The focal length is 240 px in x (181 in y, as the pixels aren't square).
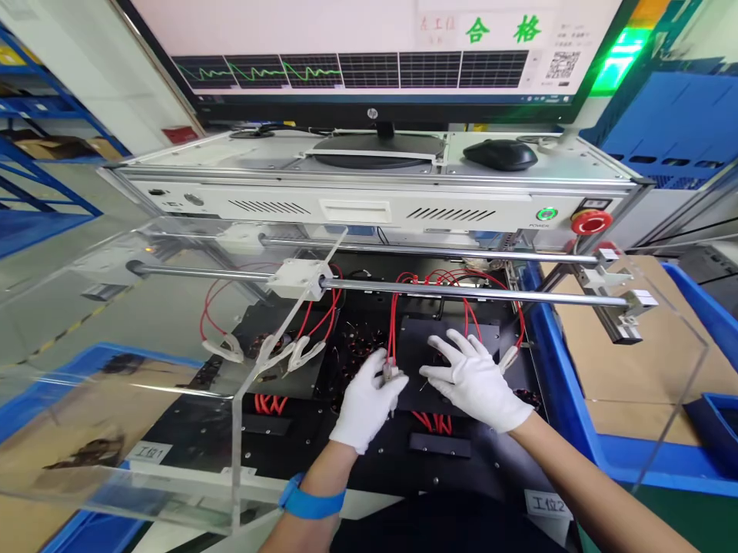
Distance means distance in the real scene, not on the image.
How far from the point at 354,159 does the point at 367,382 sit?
0.399 m

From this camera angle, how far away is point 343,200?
0.320 meters

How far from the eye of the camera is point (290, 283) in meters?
0.287

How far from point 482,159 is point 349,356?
1.641 ft

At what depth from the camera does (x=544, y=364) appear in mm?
422

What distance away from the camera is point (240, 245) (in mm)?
379

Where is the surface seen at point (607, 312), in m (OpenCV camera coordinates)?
(0.287, 0.058, 0.245)

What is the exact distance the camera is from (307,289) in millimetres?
274

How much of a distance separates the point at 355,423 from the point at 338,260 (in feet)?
1.934

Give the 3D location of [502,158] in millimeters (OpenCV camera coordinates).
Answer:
(162, -191, 274)

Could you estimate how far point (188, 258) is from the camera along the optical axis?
0.498 meters

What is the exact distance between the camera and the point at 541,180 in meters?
0.259

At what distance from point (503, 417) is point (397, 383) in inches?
5.35

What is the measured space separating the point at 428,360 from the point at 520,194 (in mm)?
343

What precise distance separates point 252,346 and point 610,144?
96.5cm

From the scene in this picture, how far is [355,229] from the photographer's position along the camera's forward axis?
3.118ft

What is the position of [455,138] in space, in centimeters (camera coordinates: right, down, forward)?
(15.6, -32.5, 41.8)

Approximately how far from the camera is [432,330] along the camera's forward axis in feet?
1.368
